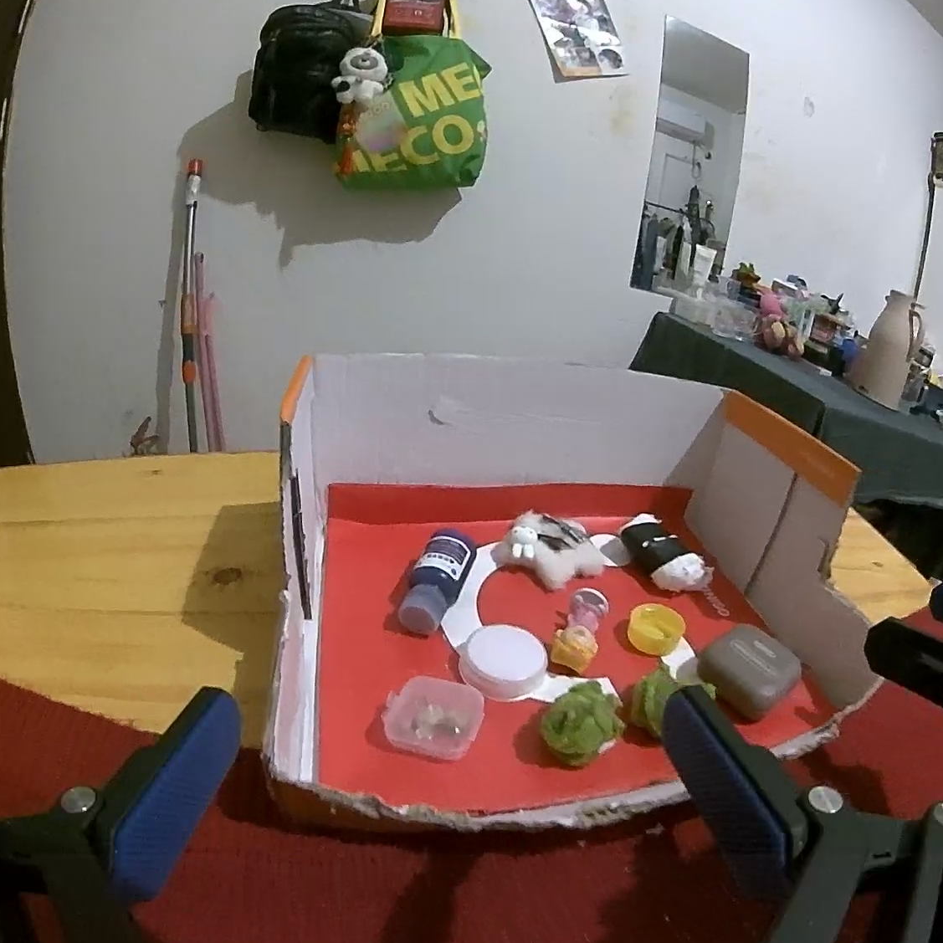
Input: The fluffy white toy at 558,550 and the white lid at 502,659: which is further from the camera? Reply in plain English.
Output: Of the fluffy white toy at 558,550 and the white lid at 502,659, the one sitting further away is the fluffy white toy.
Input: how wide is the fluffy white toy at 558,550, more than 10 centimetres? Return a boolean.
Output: False
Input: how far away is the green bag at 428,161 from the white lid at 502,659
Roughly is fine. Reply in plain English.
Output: The actual distance between the white lid at 502,659 and the green bag at 428,161 is close to 118 centimetres.
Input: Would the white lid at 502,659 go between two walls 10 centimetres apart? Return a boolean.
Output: True
